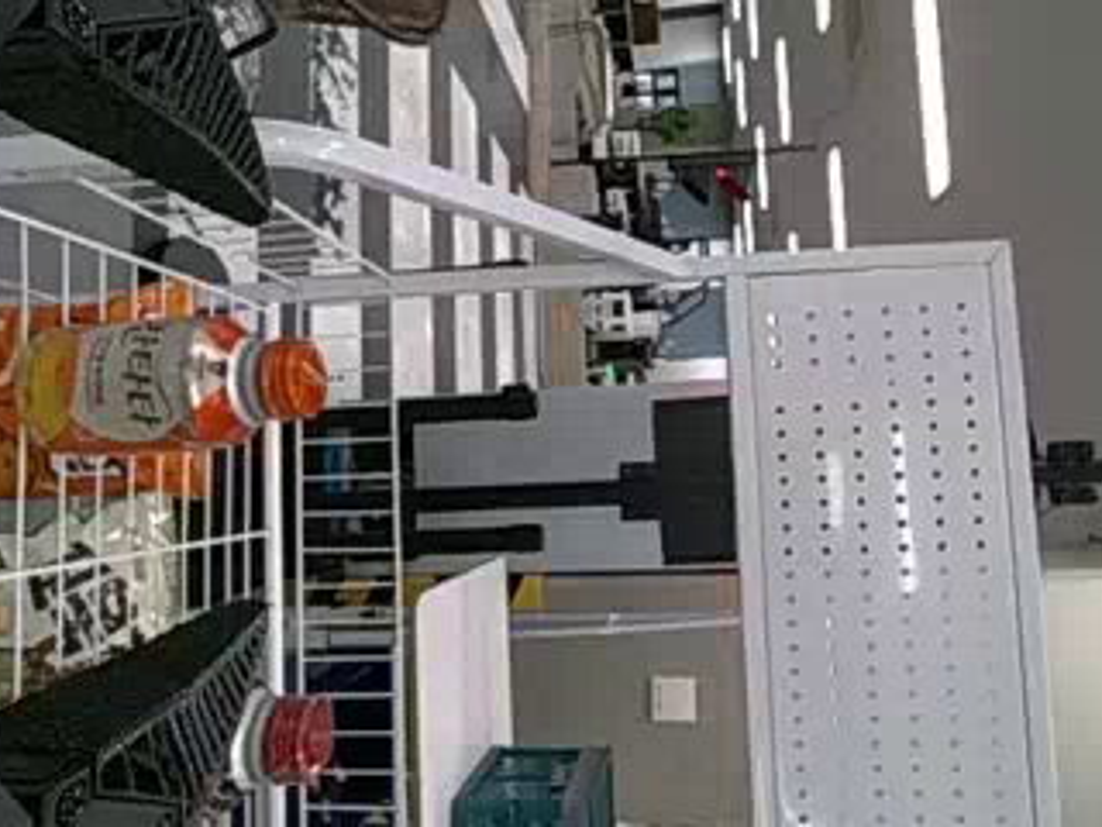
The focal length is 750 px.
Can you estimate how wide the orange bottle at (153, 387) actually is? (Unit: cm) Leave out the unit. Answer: 5.6
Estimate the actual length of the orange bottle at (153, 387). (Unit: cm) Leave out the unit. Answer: 13.5
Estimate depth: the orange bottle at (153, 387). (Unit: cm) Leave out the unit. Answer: 32.4
